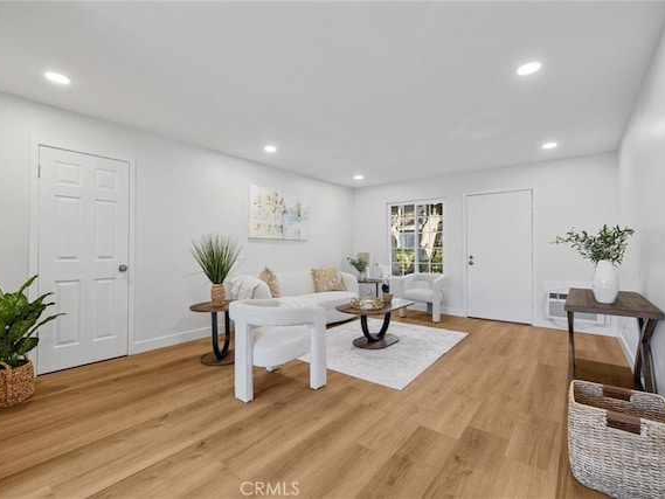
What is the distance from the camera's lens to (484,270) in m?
5.16

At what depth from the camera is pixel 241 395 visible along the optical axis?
232 centimetres

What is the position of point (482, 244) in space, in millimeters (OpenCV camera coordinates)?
(2386, -75, 5184)

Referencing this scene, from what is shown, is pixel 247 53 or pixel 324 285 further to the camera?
pixel 324 285

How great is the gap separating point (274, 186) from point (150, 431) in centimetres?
372

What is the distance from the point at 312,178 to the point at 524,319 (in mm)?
4067

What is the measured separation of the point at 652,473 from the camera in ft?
4.55

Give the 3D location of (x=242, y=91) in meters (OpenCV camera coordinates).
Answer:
(-0.75, -1.31, 2.61)

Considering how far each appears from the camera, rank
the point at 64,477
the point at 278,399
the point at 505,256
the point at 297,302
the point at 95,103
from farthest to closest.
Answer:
the point at 505,256 → the point at 297,302 → the point at 95,103 → the point at 278,399 → the point at 64,477

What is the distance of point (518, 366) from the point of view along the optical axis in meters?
3.10

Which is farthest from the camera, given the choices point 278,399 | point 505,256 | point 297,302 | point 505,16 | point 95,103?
point 505,256

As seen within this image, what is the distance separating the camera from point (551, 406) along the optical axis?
2.32 meters

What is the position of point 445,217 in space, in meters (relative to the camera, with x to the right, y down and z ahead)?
(1.94, -0.54, 5.55)

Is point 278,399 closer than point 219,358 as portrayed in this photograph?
Yes

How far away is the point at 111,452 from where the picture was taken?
1.72 metres

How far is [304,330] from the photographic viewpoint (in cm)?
268

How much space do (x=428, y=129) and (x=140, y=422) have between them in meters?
3.63

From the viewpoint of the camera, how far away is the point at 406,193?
6.03 metres

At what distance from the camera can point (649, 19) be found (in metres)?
1.86

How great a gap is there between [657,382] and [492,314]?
3026 mm

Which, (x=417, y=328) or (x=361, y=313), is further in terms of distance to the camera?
(x=417, y=328)

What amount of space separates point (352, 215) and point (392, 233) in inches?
37.7

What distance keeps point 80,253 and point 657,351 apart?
182 inches
